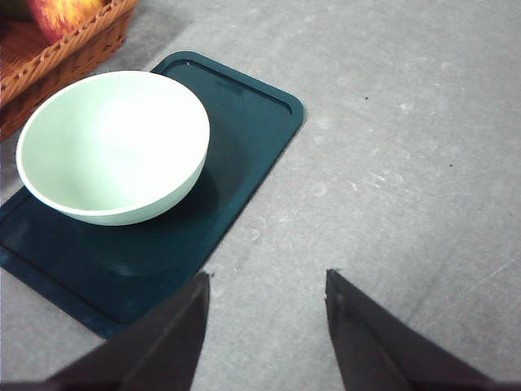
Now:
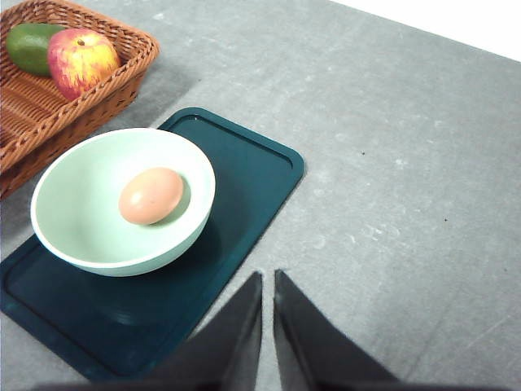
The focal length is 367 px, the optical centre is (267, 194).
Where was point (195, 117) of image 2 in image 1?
[187, 62]
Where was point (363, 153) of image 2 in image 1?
[366, 98]
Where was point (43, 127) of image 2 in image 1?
[24, 72]
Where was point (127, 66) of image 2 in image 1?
[111, 5]
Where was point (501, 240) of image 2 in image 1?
[507, 185]
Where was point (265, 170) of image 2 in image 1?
[263, 117]
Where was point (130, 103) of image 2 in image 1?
[118, 48]
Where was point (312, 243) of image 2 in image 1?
[312, 192]
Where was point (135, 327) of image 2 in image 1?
[133, 276]
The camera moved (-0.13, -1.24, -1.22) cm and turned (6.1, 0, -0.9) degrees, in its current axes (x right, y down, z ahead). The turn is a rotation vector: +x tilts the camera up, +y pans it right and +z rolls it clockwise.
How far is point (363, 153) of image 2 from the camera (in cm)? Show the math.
In image 1: (366, 98)
Lens distortion: small
Without the rotation = (366, 98) rotated by (-6.1, 0, 0.9) degrees = (365, 140)
Parallax in y = 140 - 153 = -13 px
Pixels from centre = 140 - 194 = -54 px
Depth = (focal length * move down - pixels from centre * move ahead) / parallax = (367 * (-1.24) - (-54) * (-1.22)) / (-13) = (-455.08 - 65.88) / (-13) = -520.96 / (-13) = 40.1 cm
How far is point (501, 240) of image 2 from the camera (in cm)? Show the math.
In image 1: (507, 185)
Lens distortion: small
Without the rotation = (507, 185) rotated by (-6.1, 0, 0.9) degrees = (508, 228)
Parallax in y = 228 - 240 = -12 px
Pixels from centre = 228 - 194 = 34 px
Depth = (focal length * move down - pixels from centre * move ahead) / parallax = (367 * (-1.24) - 34 * (-1.22)) / (-12) = (-455.08 - (-41.48)) / (-12) = -413.6 / (-12) = 34.5 cm
